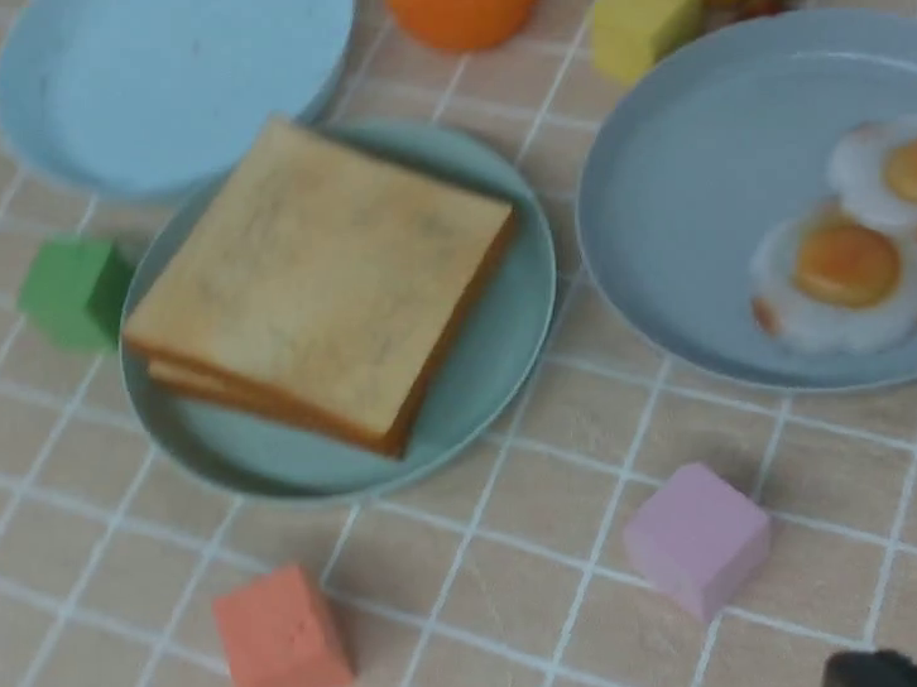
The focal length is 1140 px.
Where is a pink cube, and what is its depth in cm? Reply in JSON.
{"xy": [697, 537], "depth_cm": 37.8}
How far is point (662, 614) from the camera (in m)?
0.405
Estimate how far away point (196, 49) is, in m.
0.587
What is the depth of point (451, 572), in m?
0.429
